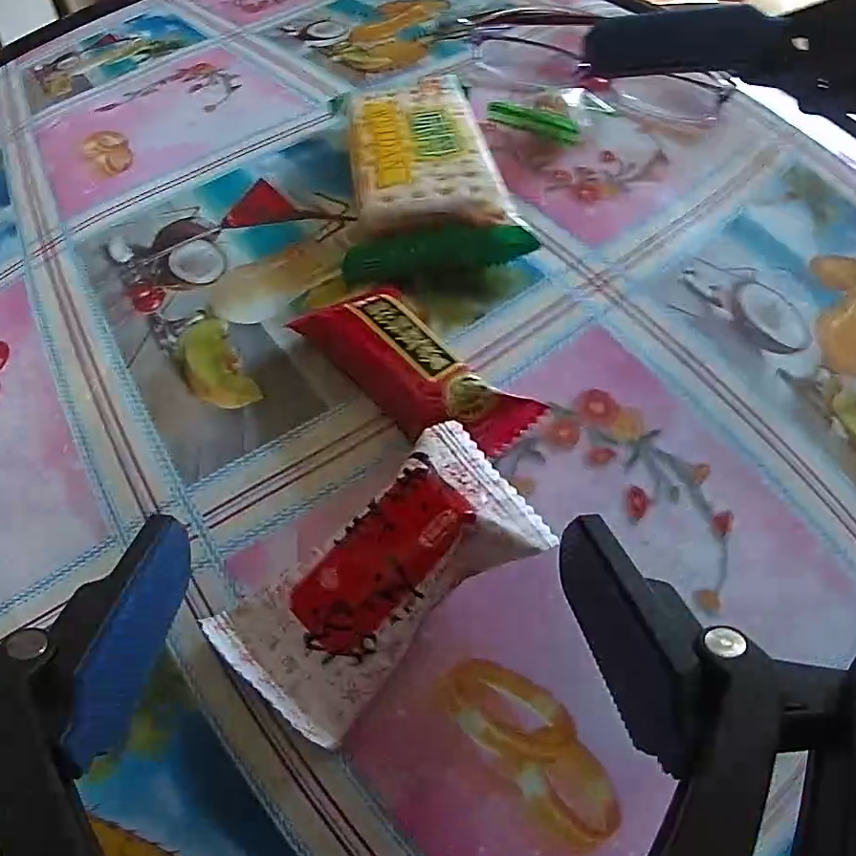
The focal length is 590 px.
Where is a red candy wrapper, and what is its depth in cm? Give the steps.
Pixel: (371, 336)
Edge pixels: (384, 411), (439, 339)
Span in pixels = √((439 − 384)² + (411 − 339)²) = 91 px
Real span ≈ 2.3 cm
Distance = focal length × real span ÷ span in pixels = 590 × 2.3 ÷ 91 = 14.9 cm
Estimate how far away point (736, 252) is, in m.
0.183
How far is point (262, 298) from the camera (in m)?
0.184
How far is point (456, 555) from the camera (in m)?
0.111
